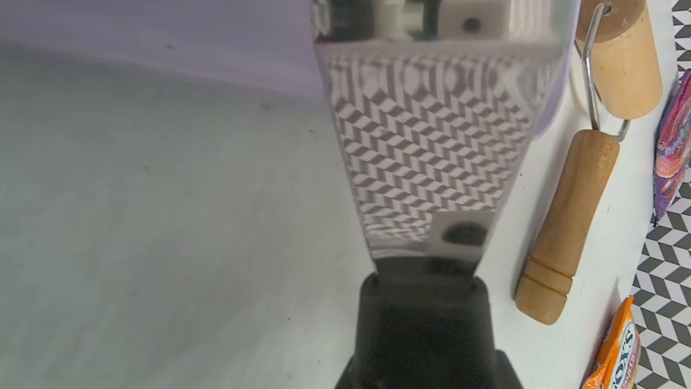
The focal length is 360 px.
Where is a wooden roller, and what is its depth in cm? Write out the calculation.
Pixel: (550, 269)
Edge pixels: (533, 317), (600, 131)
Apparent size = sqrt((600 - 533)^2 + (317 - 131)^2) = 198 px
Real size ≈ 12.2 cm
Distance = focal length * real size / apparent size = 360 * 12.2 / 198 = 22.2 cm
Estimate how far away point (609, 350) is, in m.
0.41
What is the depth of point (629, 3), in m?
0.21
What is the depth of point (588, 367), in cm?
42.4
